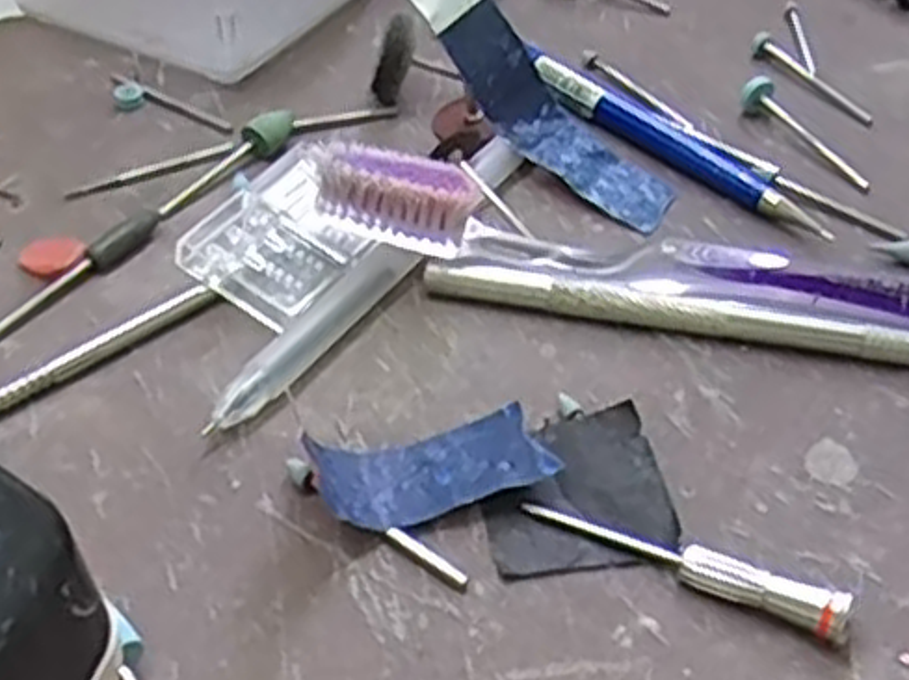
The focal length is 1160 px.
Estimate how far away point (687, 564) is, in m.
0.203
